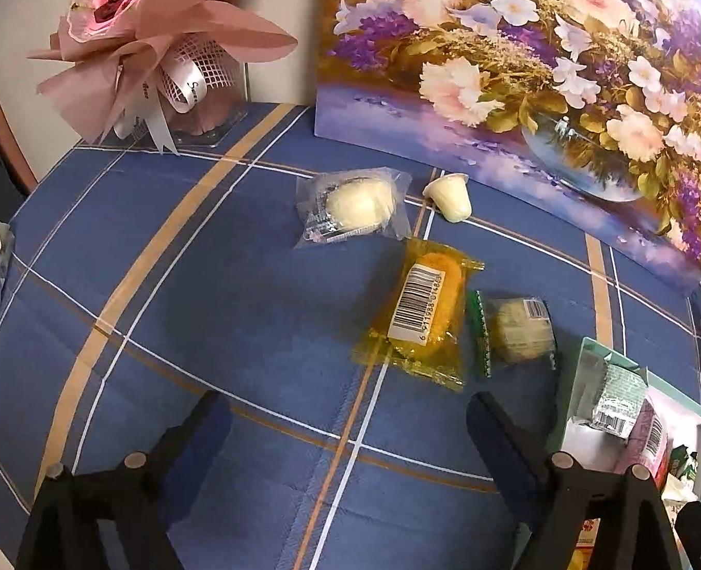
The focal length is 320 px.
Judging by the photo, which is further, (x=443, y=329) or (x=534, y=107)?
(x=534, y=107)

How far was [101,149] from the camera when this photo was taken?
369 mm

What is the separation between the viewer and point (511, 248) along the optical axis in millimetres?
281

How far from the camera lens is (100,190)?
1.022 ft

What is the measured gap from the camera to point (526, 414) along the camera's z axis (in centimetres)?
19.7

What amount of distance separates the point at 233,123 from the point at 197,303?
0.279 meters

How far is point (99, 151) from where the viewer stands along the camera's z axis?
36.6cm

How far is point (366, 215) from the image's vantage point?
24.6 centimetres

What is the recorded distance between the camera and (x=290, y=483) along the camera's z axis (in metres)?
0.169

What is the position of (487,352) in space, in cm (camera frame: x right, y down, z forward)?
(10.1, 4.9, 21.4)

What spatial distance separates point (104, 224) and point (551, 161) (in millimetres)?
501

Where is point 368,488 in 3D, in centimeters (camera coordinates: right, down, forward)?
(1.2, 12.8, 17.0)

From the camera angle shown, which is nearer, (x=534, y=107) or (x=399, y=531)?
(x=399, y=531)

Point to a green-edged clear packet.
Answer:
(515, 333)

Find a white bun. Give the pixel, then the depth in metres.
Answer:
[353, 206], 0.243 metres

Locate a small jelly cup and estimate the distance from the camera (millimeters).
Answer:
(451, 196), 275 millimeters

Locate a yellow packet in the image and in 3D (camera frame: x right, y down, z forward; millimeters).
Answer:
(420, 310), at (43, 15, 192)

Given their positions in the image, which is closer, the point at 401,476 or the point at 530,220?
the point at 401,476

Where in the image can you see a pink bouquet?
(162, 51)

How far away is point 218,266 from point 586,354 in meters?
0.315

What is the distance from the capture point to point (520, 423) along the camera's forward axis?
0.635ft

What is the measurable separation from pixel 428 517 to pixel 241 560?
12.7cm
